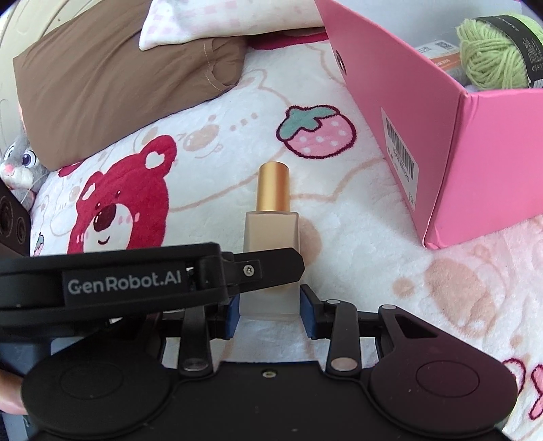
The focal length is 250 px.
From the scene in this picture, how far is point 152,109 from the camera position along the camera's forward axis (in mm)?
312

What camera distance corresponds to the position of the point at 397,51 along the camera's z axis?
6.2cm

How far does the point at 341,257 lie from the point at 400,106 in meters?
0.09

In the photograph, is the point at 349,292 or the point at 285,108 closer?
the point at 349,292

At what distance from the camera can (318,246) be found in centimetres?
15.8

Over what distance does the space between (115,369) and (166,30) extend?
0.39 meters

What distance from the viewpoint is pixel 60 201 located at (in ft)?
1.32

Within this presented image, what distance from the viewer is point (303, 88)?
235 mm

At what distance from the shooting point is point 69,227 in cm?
33.0

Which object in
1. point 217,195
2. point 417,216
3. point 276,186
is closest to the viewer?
point 417,216

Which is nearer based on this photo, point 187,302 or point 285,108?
point 187,302

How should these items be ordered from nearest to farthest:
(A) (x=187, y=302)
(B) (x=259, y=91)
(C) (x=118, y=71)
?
(A) (x=187, y=302) < (B) (x=259, y=91) < (C) (x=118, y=71)

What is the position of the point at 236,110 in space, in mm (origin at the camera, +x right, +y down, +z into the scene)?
(-37, -142, 264)

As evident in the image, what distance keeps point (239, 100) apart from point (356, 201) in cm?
19.9

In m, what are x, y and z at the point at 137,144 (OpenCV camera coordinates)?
(-0.198, -0.136, 0.329)

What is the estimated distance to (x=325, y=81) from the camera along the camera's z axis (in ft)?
0.74

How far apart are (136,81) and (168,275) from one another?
14.53 inches

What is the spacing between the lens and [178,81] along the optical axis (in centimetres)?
28.6

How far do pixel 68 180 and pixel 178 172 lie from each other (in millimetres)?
397

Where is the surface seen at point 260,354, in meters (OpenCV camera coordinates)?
(-0.005, 0.072, 0.140)

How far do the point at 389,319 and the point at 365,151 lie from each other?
14.1 cm

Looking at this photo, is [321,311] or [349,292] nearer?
[321,311]

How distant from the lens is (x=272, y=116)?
236 mm
